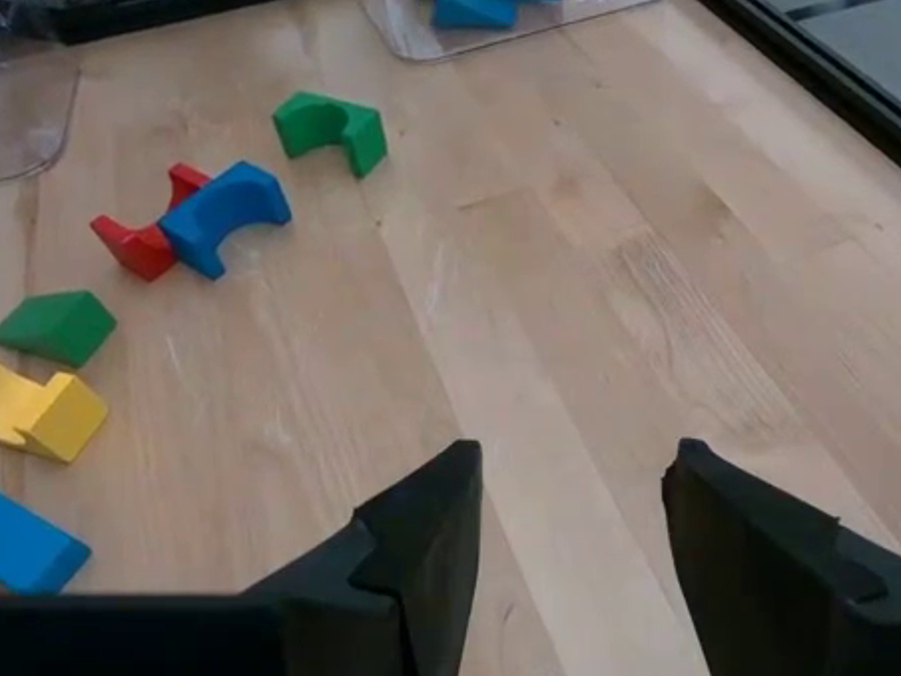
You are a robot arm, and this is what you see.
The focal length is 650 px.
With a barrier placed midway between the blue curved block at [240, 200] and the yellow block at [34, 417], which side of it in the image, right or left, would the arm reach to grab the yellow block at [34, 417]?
Left
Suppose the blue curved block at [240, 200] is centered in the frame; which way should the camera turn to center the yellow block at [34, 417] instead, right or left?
Left
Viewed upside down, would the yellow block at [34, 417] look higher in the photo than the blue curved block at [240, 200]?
Yes
